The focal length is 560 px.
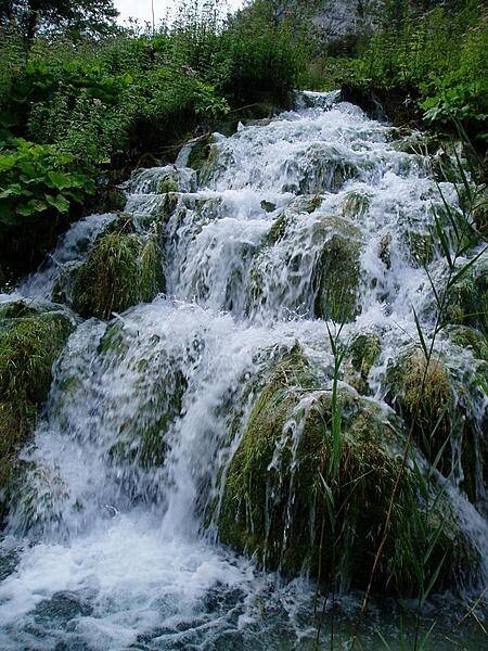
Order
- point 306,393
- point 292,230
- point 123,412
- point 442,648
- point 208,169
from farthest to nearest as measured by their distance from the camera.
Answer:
point 208,169 → point 292,230 → point 123,412 → point 306,393 → point 442,648

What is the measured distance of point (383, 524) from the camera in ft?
11.1

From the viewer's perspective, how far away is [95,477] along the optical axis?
450 cm

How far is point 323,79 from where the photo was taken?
39.2 ft

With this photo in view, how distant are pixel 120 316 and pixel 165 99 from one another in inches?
170

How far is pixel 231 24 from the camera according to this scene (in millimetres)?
10234

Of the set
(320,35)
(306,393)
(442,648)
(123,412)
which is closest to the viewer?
(442,648)

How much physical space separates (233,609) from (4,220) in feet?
15.1

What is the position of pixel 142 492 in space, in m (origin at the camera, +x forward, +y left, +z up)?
(4.42, 0.80, -1.32)

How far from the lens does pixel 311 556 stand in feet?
11.5

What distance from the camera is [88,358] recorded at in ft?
17.0

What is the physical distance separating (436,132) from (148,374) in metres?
5.57

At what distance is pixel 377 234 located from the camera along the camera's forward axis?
5703 mm

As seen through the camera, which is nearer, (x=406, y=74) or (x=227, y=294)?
(x=227, y=294)

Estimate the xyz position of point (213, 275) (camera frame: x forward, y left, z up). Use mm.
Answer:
(5906, 327, 534)

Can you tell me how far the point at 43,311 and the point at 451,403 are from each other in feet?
12.7

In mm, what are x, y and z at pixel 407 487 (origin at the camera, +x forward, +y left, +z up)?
(3385, -991, -984)

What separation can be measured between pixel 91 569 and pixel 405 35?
10100 millimetres

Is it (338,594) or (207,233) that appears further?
(207,233)

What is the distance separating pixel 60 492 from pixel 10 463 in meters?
0.49

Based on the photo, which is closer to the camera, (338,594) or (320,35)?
(338,594)

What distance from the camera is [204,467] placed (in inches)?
168

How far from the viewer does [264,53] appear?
9.55 metres
